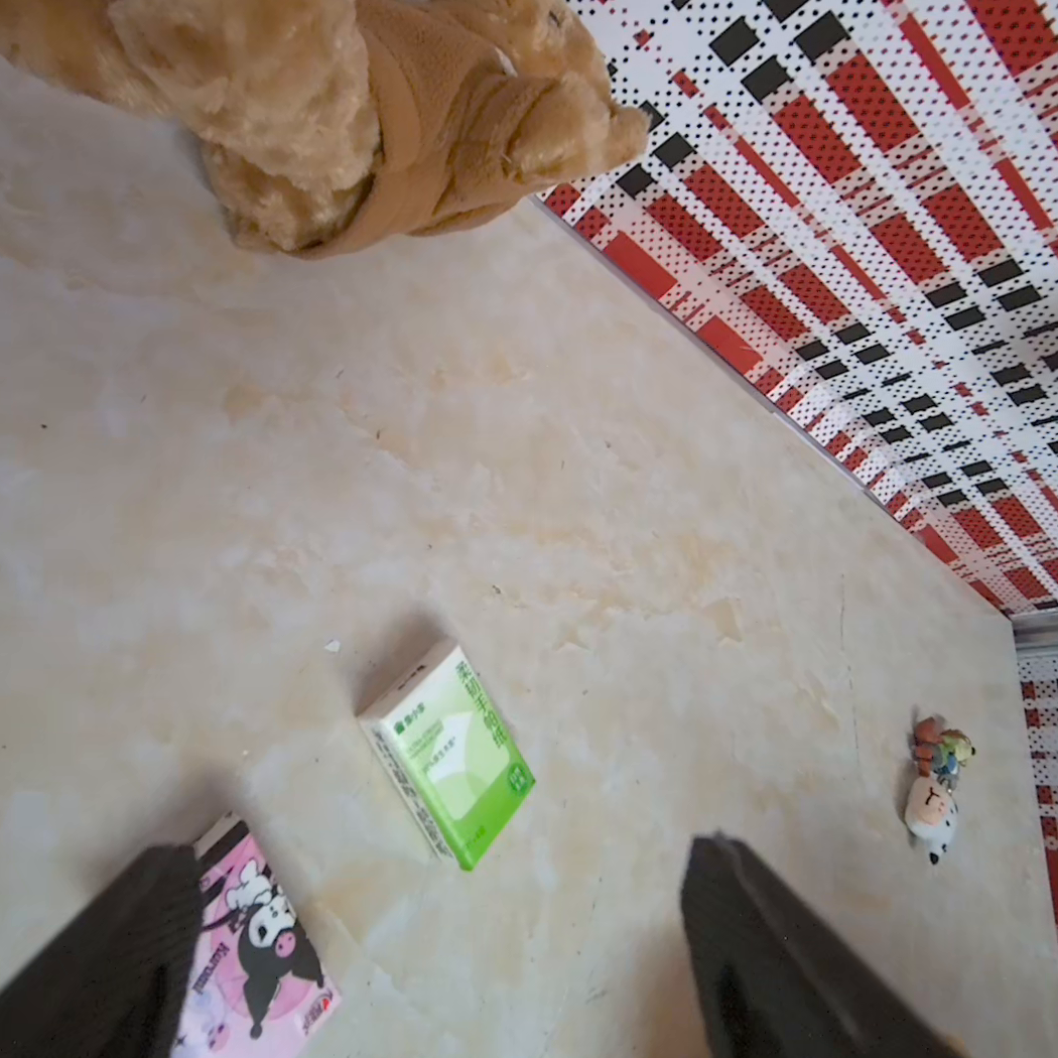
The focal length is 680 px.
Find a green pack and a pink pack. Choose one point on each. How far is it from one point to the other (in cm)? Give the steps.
Green pack: pixel (448, 748), depth: about 29.0 cm
Pink pack: pixel (259, 953), depth: about 23.1 cm
Offset in the image plane: about 7.9 cm
Depth offset = 29.0 - 23.1 = 5.9 cm
Distance = sqrt(offset in the image plane^2 + depth offset^2) = sqrt(7.9^2 + 5.9^2) = 9.9 cm
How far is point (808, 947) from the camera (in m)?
0.071
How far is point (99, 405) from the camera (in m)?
0.273
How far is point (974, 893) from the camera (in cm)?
58.3
